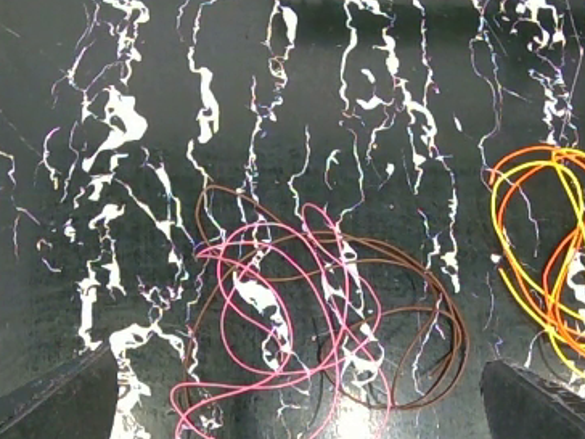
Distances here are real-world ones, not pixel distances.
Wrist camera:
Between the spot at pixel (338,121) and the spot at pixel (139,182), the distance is 13.5 centimeters.
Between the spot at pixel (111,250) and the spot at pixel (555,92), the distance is 32.1 centimeters.
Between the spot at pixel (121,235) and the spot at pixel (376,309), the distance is 16.4 centimeters.
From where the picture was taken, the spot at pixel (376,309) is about 38.8 centimeters away.
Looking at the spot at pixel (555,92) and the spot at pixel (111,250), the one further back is the spot at pixel (555,92).
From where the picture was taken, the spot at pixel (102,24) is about 42.7 centimeters away.
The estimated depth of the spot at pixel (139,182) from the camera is 39.7 centimeters.
